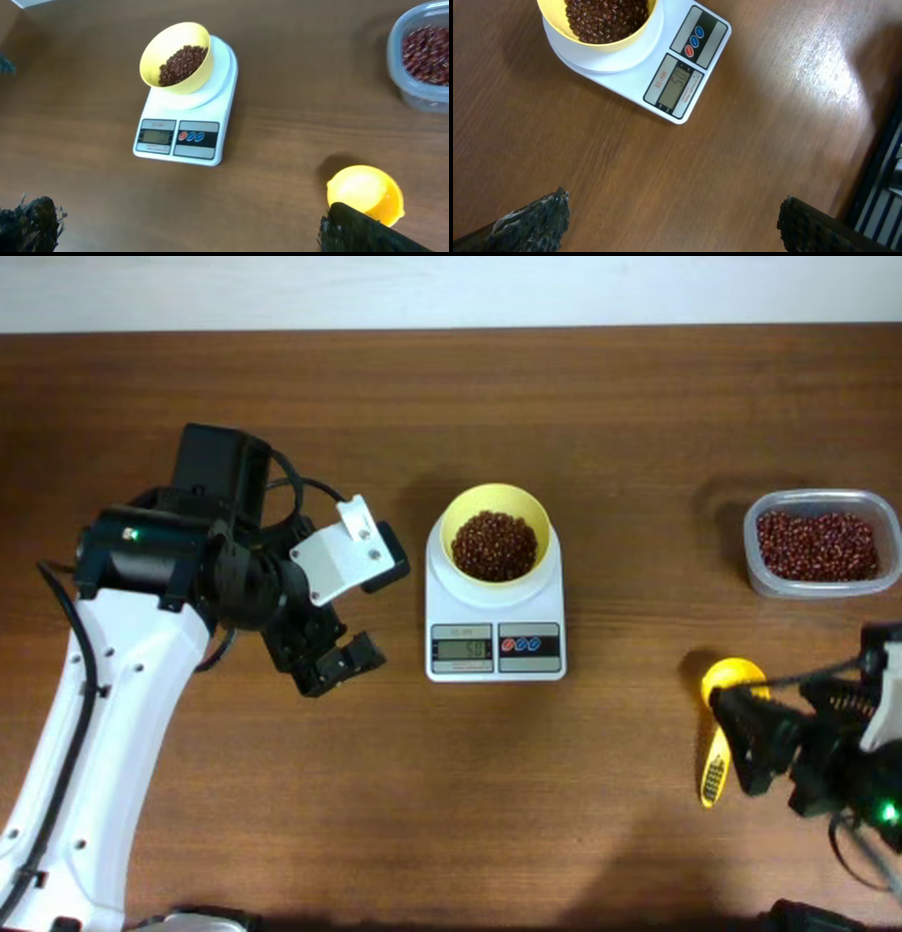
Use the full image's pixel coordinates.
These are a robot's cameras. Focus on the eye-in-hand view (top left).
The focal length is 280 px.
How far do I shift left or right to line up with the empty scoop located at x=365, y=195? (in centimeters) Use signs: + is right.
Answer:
17.8
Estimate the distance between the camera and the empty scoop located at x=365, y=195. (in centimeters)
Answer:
29.1
